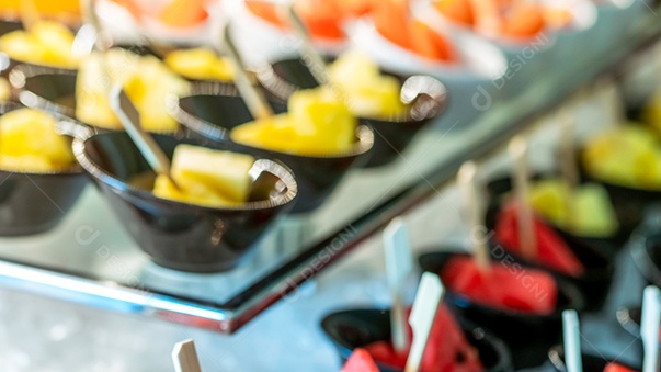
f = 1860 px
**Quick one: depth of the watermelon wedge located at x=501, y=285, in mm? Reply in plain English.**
From where the picture was taken, the watermelon wedge located at x=501, y=285 is about 890 mm away.

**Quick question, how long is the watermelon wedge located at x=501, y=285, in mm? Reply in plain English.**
At its longest, the watermelon wedge located at x=501, y=285 measures roughly 56 mm.

